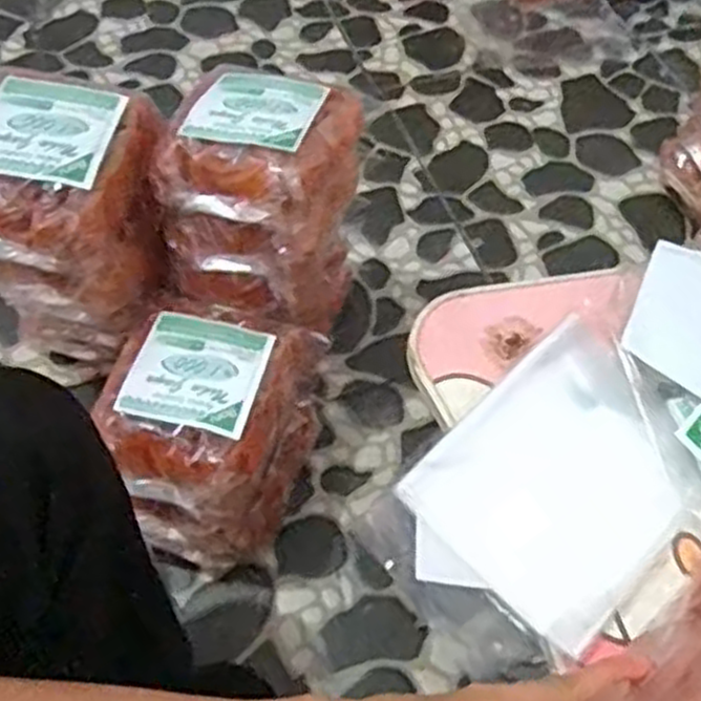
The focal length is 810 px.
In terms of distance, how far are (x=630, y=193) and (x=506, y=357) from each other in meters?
0.48

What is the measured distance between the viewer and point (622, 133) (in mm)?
986

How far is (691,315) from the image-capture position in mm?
520

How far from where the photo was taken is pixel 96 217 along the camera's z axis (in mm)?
557

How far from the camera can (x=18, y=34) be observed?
1005 mm

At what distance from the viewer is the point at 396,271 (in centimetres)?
88.0

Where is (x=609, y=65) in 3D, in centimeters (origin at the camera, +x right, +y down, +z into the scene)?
(34.4, -37.9, 103.8)

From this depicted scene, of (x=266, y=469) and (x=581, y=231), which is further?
(x=581, y=231)

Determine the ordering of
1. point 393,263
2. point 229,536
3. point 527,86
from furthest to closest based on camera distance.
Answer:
point 527,86 → point 393,263 → point 229,536

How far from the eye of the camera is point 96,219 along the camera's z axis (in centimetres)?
55.7

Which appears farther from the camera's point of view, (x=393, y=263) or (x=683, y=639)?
(x=393, y=263)

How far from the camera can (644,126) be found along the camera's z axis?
0.99 m

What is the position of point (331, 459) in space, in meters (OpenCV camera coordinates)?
(-0.018, 0.098, 0.770)

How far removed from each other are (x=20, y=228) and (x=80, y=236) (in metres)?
0.04

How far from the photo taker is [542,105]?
1001mm

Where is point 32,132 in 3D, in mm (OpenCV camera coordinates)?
(-227, -156, 567)

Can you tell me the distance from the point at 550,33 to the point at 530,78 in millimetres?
103

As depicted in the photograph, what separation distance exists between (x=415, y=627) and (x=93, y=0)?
0.88m

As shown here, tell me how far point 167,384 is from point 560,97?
0.67 meters

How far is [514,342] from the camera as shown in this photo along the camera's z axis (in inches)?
22.01

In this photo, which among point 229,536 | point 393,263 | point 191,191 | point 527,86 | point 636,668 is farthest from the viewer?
point 527,86

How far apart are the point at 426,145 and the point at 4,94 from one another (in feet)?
1.72

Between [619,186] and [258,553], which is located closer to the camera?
[258,553]
